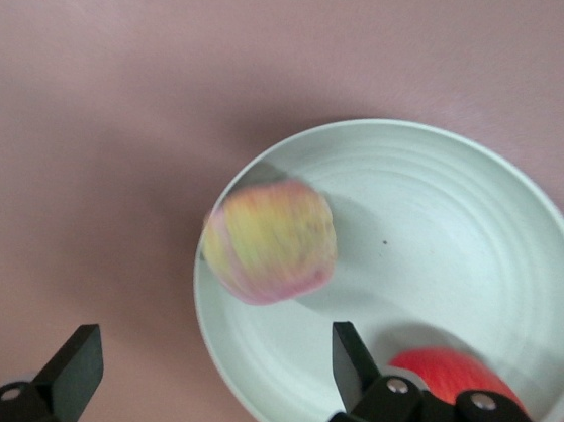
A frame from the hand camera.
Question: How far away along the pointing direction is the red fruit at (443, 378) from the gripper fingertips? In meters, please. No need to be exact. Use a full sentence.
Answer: The gripper's remaining advance to be level with the red fruit at (443, 378) is 0.03 meters.

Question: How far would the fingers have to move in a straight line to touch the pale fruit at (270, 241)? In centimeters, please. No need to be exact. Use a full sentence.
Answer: The pale fruit at (270, 241) sits 6 centimeters from the gripper's fingertips.

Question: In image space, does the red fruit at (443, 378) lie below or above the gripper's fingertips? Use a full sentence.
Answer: The red fruit at (443, 378) appears below the gripper's fingertips in the picture.

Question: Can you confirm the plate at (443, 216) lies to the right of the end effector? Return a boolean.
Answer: true

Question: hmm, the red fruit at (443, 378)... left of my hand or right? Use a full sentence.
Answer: With respect to the fingers, the red fruit at (443, 378) is located on the right.

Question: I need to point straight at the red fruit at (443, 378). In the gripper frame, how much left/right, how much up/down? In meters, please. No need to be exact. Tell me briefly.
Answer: Move 0.11 meters to the right and 0.04 meters down.

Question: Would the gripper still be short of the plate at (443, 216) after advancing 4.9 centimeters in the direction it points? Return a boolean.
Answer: true

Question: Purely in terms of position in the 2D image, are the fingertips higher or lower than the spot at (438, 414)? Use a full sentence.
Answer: The fingertips are higher in the 2D image.

